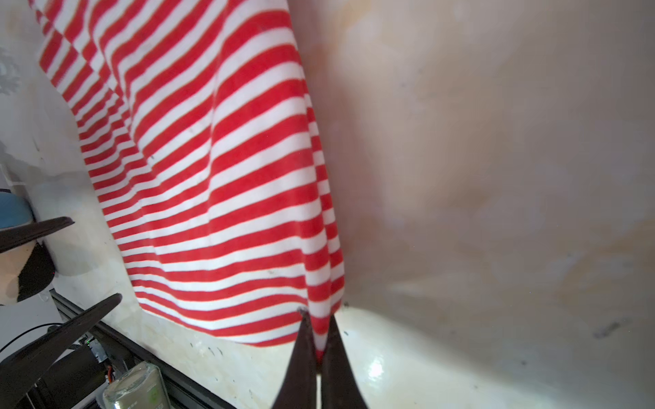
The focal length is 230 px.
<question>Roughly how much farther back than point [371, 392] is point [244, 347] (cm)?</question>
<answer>About 4.8 cm.</answer>
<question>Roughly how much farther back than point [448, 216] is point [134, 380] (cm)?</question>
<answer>About 17.2 cm.</answer>
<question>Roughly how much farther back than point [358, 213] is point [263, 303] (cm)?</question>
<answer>About 3.5 cm.</answer>
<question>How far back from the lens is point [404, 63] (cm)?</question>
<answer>About 6.9 cm.</answer>
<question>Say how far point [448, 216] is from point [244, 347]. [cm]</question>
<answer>About 15.8 cm.</answer>
